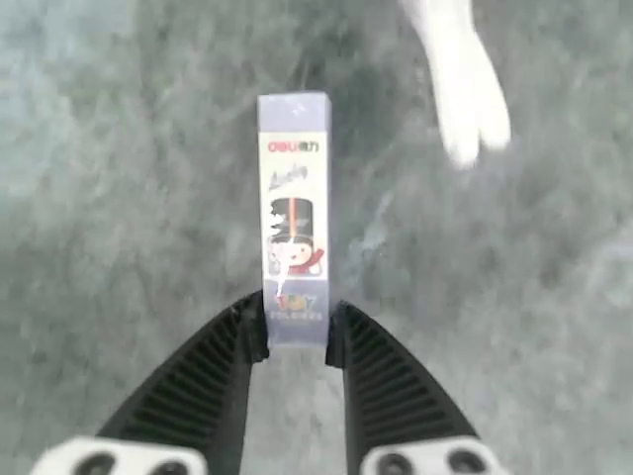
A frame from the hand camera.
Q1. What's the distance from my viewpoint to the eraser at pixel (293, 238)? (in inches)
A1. Maybe 4.6 inches.

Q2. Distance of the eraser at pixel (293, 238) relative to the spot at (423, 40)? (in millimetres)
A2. ~66 millimetres

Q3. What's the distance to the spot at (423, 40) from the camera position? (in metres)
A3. Maybe 0.125 metres.

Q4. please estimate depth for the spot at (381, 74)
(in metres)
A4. 0.128 metres.

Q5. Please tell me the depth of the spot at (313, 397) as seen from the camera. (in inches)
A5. That's 6.5 inches.

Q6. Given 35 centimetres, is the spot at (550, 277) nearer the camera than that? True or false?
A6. True.

